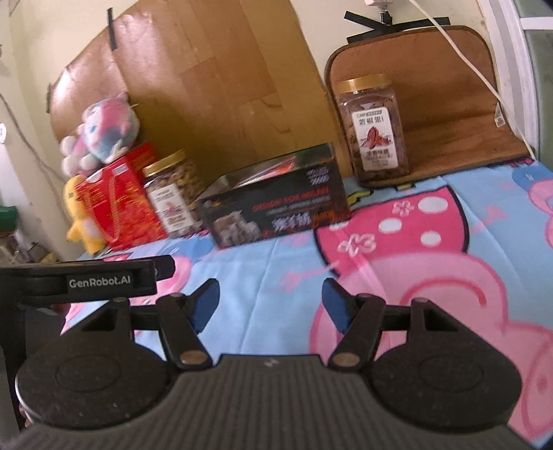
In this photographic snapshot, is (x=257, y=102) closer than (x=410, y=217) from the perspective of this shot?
No

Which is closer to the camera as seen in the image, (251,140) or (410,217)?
(410,217)

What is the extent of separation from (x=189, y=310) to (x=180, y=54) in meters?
0.522

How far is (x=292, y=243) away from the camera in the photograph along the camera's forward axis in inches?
12.45

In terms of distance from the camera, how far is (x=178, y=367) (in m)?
0.053

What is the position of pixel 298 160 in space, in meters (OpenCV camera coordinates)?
(0.046, -0.097, 0.397)

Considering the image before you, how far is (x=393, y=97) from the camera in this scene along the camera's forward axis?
1.025 ft

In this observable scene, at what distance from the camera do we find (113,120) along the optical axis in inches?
16.85

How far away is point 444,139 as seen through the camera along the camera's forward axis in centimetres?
38.5

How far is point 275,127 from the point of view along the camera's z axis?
48.3cm

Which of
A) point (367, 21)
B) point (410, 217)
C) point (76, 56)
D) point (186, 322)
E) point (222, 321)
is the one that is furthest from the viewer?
point (76, 56)

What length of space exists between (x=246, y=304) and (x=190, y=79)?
44.4 centimetres

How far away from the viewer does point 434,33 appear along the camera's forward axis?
29.9cm

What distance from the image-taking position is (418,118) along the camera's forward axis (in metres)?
0.392

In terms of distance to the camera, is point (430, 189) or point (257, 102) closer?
point (430, 189)

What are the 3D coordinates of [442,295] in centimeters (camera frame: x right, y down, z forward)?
(14.0, 6.0, 16.8)

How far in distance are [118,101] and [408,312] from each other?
23.91 inches

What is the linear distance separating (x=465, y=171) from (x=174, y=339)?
0.407 meters

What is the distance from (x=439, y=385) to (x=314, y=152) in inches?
15.05

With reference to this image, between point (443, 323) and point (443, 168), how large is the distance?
0.343 m

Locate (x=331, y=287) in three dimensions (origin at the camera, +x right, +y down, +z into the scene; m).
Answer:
(0.029, 0.030, 0.113)

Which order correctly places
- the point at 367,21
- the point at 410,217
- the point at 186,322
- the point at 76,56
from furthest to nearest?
the point at 76,56, the point at 367,21, the point at 410,217, the point at 186,322

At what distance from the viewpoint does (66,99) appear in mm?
498
